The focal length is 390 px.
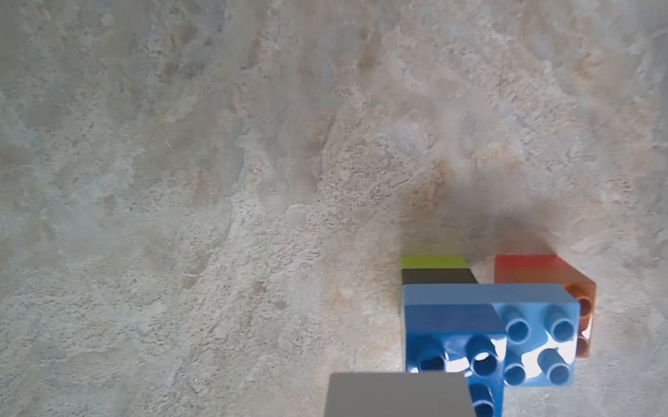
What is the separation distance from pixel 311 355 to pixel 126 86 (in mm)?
143

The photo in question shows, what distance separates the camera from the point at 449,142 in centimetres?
17.5

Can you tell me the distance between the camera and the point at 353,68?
176 millimetres

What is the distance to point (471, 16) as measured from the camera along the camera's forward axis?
0.165 meters

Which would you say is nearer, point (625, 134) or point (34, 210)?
point (625, 134)

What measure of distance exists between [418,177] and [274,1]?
9.3 centimetres

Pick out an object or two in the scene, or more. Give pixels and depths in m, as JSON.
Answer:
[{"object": "grey brick", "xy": [402, 413], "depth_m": 0.075}]

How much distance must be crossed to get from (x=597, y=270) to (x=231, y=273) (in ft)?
0.590

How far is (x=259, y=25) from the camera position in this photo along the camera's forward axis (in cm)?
17.9

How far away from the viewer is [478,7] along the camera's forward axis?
0.164 meters

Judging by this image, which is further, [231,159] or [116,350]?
[116,350]

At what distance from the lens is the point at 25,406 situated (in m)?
0.229

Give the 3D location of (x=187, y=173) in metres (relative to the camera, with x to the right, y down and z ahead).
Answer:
(-0.064, -0.014, 0.195)

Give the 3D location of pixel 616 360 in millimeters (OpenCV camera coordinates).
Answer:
(148, 74, 180)

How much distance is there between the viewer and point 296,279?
7.73 inches

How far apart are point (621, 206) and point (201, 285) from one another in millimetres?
206

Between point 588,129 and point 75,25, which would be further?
point 75,25

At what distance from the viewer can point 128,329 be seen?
213mm
